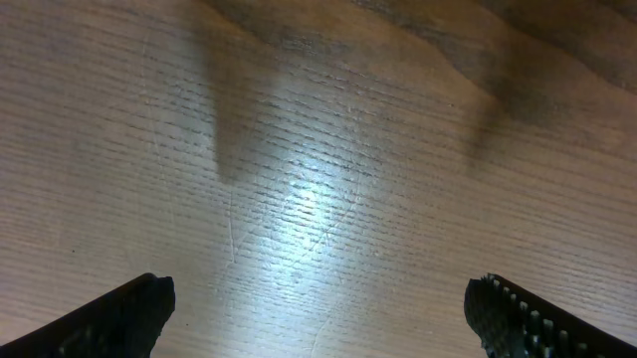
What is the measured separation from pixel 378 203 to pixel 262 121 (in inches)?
2.15

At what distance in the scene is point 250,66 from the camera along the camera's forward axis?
0.10 metres

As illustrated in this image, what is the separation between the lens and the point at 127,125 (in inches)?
4.43

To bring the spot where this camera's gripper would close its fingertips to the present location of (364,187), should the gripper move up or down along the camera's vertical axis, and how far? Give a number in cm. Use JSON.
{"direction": "up", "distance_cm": 3.1}

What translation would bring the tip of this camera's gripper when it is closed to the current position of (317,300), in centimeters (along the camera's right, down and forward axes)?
(-0.1, 2.6, 6.5)

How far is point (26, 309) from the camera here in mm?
169

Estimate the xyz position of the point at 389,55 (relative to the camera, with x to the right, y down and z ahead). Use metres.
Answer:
(0.021, -0.038, 0.099)

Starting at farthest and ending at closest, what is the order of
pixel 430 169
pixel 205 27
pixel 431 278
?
pixel 431 278, pixel 430 169, pixel 205 27

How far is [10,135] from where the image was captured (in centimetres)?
11.5

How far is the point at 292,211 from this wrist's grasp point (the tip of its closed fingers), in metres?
0.04

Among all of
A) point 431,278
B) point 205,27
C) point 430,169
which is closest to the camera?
point 205,27

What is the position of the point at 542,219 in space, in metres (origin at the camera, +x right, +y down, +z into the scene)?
(0.090, 0.016, 0.130)

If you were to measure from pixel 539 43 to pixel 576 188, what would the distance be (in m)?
0.06

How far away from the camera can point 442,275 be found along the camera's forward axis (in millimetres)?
149

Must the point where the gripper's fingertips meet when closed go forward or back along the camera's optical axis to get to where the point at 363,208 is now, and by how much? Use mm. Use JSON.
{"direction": "forward", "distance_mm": 34}

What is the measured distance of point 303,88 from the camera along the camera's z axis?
0.343 ft

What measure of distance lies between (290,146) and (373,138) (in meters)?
0.03

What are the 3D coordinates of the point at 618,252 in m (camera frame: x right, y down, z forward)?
(0.129, 0.032, 0.139)

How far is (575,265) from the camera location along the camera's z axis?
144 mm

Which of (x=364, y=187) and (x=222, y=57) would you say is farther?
(x=364, y=187)

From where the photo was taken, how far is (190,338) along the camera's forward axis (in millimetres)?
180

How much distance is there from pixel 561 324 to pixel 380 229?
0.245ft

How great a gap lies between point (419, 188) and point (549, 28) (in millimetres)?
64

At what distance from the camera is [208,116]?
110 mm

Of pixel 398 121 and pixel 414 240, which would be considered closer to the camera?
pixel 398 121

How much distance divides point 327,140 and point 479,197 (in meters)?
0.06

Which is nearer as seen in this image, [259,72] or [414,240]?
[259,72]
